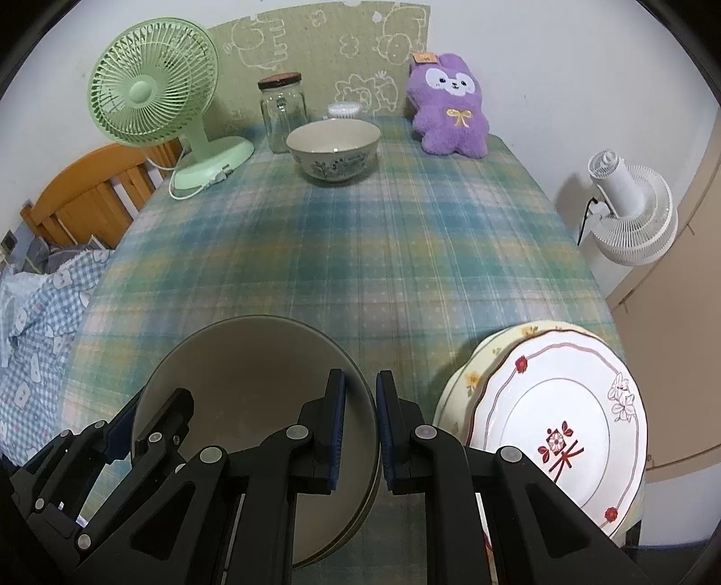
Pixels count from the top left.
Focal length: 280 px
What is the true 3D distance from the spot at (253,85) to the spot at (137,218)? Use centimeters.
about 34.3 centimetres
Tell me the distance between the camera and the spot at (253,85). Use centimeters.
about 39.4 centimetres
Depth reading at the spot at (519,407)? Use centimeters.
about 16.4 centimetres
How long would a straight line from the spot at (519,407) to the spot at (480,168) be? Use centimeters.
about 37.7 centimetres
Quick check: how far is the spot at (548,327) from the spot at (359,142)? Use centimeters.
about 32.8 centimetres
